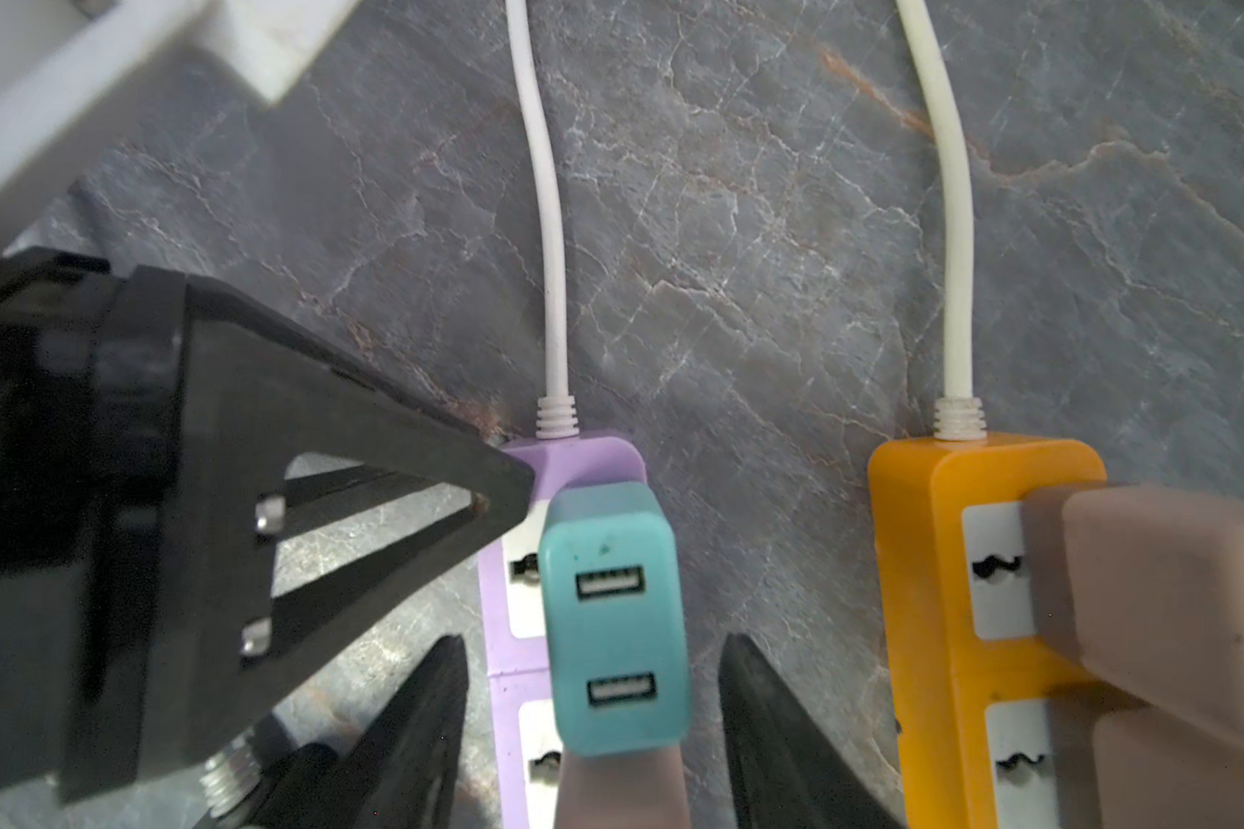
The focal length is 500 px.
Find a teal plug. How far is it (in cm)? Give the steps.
Location: (610, 586)
Opposite edges: (546, 626), (682, 611)
Size in the image = √((682 - 546)² + (626 - 611)²) = 137 px
True size ≈ 2.5 cm
Distance from the camera = focal length · true size / size in the image = 500 · 2.5 / 137 = 9.1 cm
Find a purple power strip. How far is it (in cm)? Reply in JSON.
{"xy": [595, 458], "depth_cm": 13.7}
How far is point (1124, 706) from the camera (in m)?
0.121
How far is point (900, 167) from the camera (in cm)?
17.1
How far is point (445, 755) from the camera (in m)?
0.085
